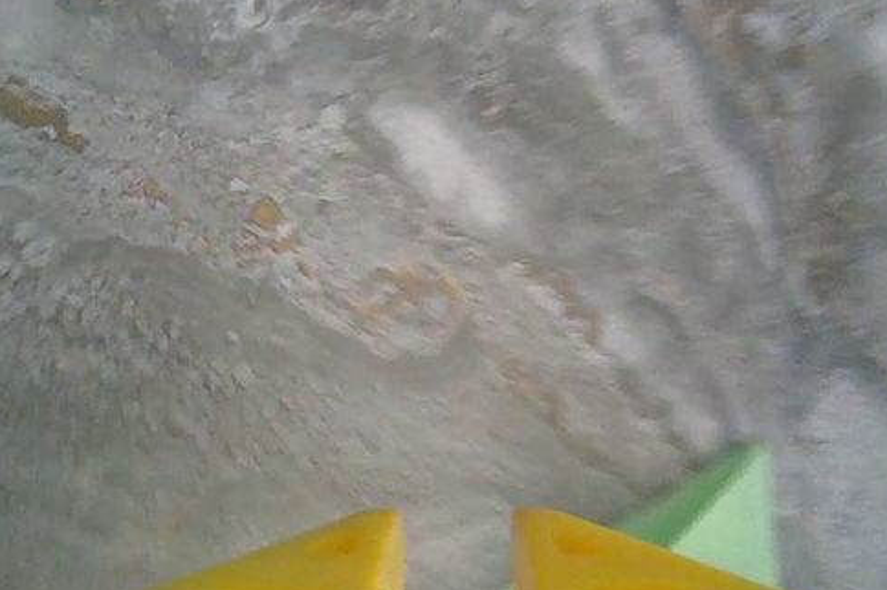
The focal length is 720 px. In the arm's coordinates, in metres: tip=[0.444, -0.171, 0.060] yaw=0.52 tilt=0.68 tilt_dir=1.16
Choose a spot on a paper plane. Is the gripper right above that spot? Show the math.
Paper plane: pixel (711, 526)
Where the gripper would land: (340, 474)
Error right in the picture ≈ 0.096 m
Error up in the picture ≈ -0.031 m
Picture right, in the arm's axes = (cos(yaw), sin(yaw)) = (cos(0.52), sin(0.52)) = (0.868, 0.497)
Picture up, in the arm's axes = (-sin(yaw), cos(yaw)) = (-0.497, 0.868)
Move = error right × picture right + error up × picture up = 0.096 × (0.868, 0.497) + (-0.031) × (-0.497, 0.868) = (0.099, 0.021) m
New position = tip + move = (0.444, -0.171) + (0.099, 0.021) = (0.543, -0.150) m
Length of the move = √(0.099² + 0.021²) = 0.101 m
Lined up (within 0.02 m)? 0.101 ≥ 0.02, so no
